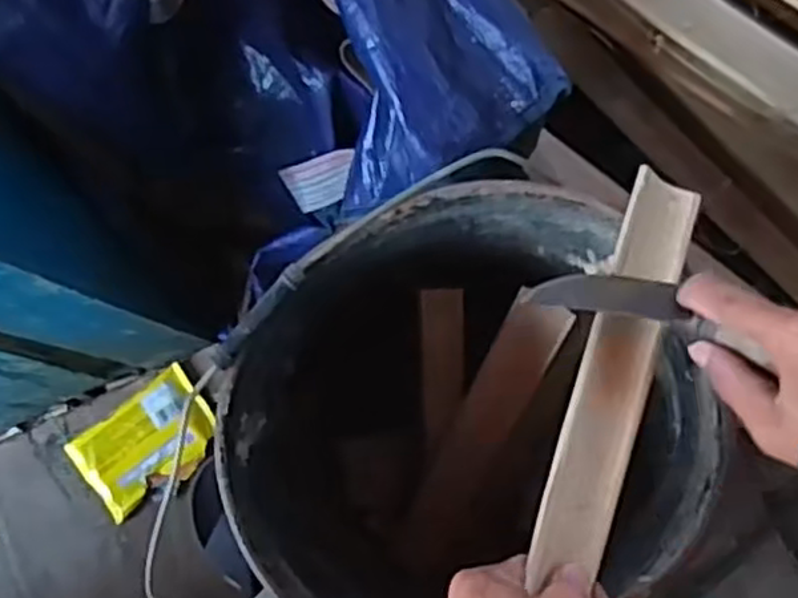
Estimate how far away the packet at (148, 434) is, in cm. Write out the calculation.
Opposite edges: (88, 485), (205, 400)
True size ~ 14.8 cm
Size in pixels = sqrt((205 - 88)**2 + (485 - 400)**2) = 145 px
Focal length ~ 860 px
Distance from the camera = focal length * true size / size in pixels = 860 * 14.8 / 145 = 87.8 cm
